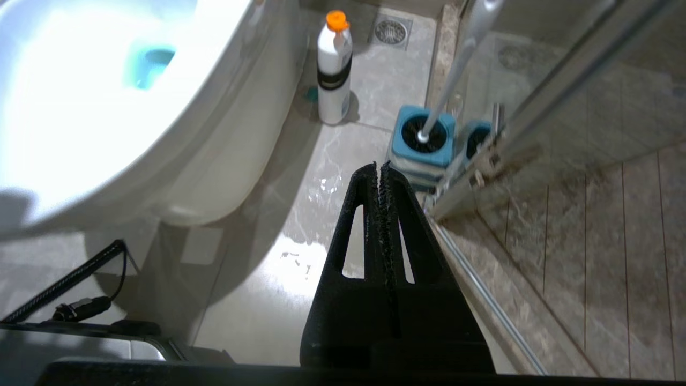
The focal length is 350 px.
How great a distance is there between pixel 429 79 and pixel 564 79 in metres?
0.556

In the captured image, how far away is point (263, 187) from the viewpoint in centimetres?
68.8

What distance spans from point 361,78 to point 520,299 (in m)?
0.557

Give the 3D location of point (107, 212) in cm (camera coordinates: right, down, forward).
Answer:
(-22.0, 1.7, 32.6)

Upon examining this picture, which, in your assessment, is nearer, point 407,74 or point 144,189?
point 144,189

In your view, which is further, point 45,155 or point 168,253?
point 168,253

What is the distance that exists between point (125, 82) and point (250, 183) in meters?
0.257

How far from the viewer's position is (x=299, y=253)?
64.8 cm

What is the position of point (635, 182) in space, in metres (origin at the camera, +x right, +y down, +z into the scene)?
(0.619, -0.025, 0.711)

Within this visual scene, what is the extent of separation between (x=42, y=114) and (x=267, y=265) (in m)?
0.393

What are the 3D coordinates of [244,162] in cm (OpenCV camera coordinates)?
(-17.1, -5.7, 61.2)

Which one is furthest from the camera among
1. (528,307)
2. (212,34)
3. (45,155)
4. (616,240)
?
(616,240)

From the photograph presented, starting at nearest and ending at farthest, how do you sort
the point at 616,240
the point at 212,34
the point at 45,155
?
the point at 212,34
the point at 45,155
the point at 616,240

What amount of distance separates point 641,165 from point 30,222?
1002 millimetres

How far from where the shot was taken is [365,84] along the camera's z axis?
2.574 ft

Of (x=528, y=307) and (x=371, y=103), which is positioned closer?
(x=528, y=307)

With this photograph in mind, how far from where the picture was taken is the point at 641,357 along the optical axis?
62.2 cm

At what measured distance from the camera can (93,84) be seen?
497 millimetres

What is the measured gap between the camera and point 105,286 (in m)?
0.622

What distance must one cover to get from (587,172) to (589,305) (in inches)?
10.54

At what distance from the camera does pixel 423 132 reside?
56.2cm

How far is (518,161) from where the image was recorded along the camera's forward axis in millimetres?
387

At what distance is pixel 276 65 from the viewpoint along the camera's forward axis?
0.617 metres
